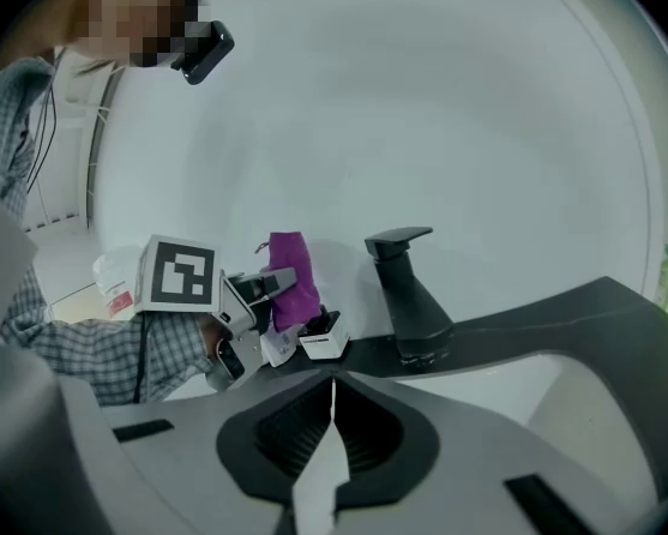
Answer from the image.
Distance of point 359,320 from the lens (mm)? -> 331
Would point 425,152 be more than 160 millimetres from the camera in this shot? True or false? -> True.
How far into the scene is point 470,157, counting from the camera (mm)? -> 196
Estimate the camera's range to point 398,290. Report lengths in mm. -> 202
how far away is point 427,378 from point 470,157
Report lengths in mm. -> 313
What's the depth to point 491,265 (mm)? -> 228
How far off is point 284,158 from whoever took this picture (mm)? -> 284
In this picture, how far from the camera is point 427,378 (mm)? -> 214
